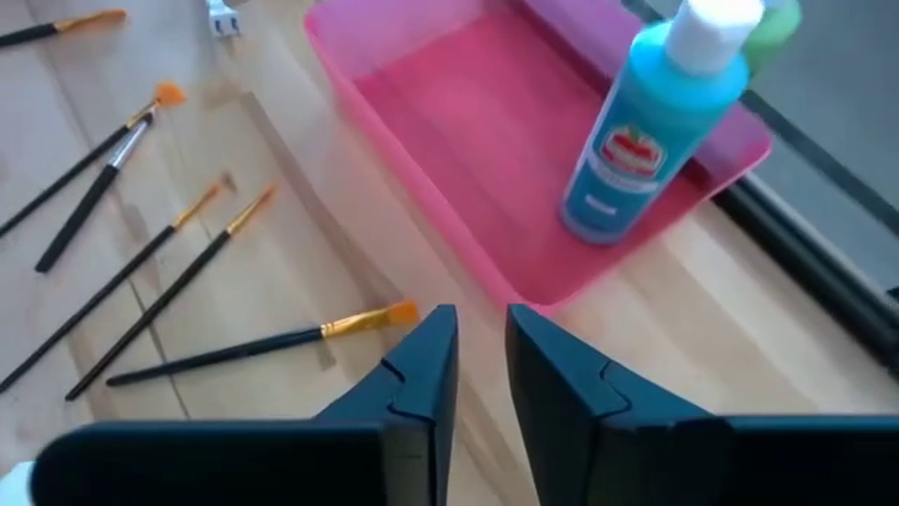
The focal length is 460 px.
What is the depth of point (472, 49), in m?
0.38
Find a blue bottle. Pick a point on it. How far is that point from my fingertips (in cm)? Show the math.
Where the fingertips would meet: pixel (491, 326), depth: about 10.9 cm
Blue bottle: pixel (639, 127), depth: about 20.3 cm
Ahead = object depth - fingertip depth = 20.3 - 10.9 = 9.4 cm
Right of the fingertips: about 7.6 cm
Down from the fingertips: about -7.3 cm
Total distance = sqrt(ahead^2 + right^2 + down^2) = sqrt(9.4^2 + 7.6^2 + (-7.3)^2) = 14.1 cm
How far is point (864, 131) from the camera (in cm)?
140.0
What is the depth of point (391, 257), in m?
0.30
